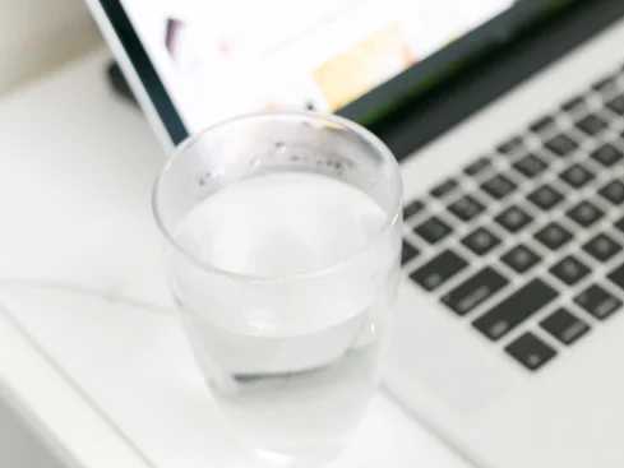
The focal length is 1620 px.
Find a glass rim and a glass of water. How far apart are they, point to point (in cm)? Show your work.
Glass rim: pixel (297, 274), depth ≈ 54.9 cm
Glass of water: pixel (286, 272), depth ≈ 60.0 cm
Offset in the image plane ≈ 0.7 cm
Depth offset = 60.0 - 54.9 = 5.1 cm
Total distance = √(offset in the image plane² + depth offset²) = √(0.7² + 5.1²) = 5.1 cm
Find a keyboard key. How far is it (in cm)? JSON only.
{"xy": [514, 309], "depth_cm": 64.2}
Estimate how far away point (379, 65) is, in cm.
70.3
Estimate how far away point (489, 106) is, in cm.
73.9
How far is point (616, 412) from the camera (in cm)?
60.9
